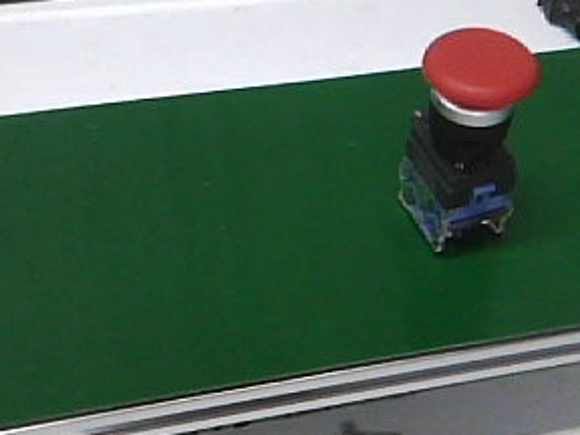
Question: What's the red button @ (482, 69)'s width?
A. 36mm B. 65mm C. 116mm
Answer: A

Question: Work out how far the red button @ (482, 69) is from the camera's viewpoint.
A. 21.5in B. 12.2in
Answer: B

